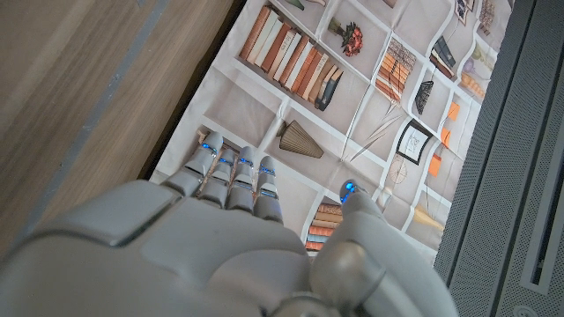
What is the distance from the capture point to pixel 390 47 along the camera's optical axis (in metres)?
0.590

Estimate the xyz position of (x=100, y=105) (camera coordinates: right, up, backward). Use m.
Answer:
(-0.202, 0.061, -0.222)

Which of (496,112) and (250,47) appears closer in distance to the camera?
(250,47)

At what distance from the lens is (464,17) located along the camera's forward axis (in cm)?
66.3

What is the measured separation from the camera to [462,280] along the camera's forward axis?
41.16 inches

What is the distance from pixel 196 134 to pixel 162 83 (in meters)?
0.131

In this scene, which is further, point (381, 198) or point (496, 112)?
point (496, 112)

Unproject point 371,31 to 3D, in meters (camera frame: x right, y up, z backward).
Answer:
(0.273, 0.358, -0.573)

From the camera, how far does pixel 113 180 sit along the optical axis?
32.9 centimetres

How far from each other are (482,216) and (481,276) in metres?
0.289

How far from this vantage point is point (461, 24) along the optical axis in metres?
0.661

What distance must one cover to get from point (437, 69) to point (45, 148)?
90.9 cm

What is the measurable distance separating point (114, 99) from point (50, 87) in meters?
0.080

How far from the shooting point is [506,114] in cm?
118.3

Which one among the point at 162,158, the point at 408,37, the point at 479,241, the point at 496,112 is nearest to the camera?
the point at 162,158

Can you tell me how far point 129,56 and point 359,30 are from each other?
22.68 inches

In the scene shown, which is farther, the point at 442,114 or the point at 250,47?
the point at 442,114

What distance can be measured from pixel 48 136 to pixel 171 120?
26.6cm

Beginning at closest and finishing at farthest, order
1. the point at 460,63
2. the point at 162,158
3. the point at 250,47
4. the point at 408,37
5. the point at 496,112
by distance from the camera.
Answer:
the point at 162,158, the point at 250,47, the point at 408,37, the point at 460,63, the point at 496,112

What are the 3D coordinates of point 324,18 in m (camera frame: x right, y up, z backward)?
(0.126, 0.362, -0.530)

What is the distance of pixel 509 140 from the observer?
1132 millimetres

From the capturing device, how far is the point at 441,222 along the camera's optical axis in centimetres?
63.6

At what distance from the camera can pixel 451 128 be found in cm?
65.3
